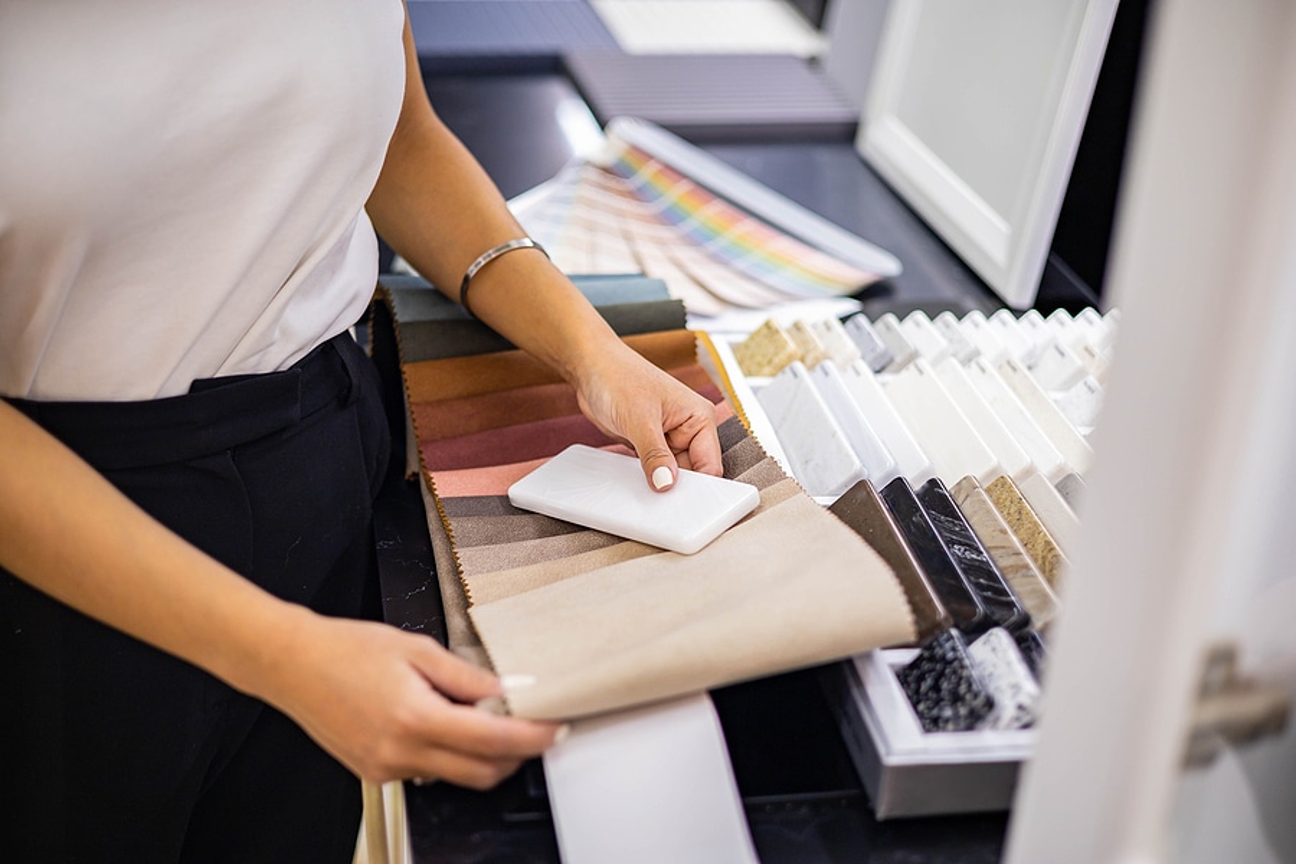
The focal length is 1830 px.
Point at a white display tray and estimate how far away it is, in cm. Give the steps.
Pixel: (887, 710)
Edges: (714, 334), (956, 810)
Size in the image = sqrt((956 - 714)**2 + (810 - 334)**2) = 534 px
Actual size ~ 29.2 cm
Distance from the camera = focal length * actual size / size in the image = 1830 * 29.2 / 534 = 100.1 cm
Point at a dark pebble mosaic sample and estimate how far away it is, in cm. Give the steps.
Pixel: (945, 686)
Edges: (929, 642), (962, 730)
Size in the image = sqrt((962 - 929)**2 + (730 - 642)**2) = 94 px
Actual size ~ 5.2 cm
Distance from the camera = focal length * actual size / size in the image = 1830 * 5.2 / 94 = 101.2 cm
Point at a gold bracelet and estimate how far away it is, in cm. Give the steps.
Pixel: (488, 259)
Edges: (460, 291), (530, 238)
Size in the image = sqrt((530 - 460)**2 + (291 - 238)**2) = 88 px
Actual size ~ 6.4 cm
Distance from the camera = focal length * actual size / size in the image = 1830 * 6.4 / 88 = 133.1 cm
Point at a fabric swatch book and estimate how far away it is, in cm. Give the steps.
Pixel: (618, 582)
Edges: (411, 457), (907, 642)
Size in the image = sqrt((907 - 411)**2 + (642 - 457)**2) = 529 px
Actual size ~ 30.6 cm
Distance from the camera = focal length * actual size / size in the image = 1830 * 30.6 / 529 = 105.9 cm
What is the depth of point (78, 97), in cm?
102.2
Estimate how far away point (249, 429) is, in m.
1.153
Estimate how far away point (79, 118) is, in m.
1.021
